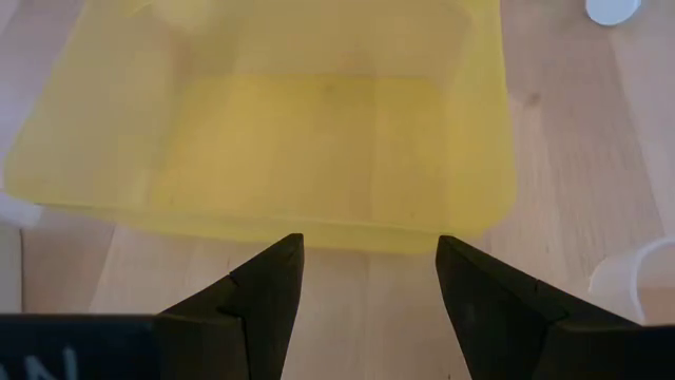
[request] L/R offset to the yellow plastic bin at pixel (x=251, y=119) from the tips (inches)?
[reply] left by 2.6
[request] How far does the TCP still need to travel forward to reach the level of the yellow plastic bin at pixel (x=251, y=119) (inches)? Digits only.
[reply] 4.5
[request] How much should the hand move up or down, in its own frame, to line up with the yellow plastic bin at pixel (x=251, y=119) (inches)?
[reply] up by 1.0
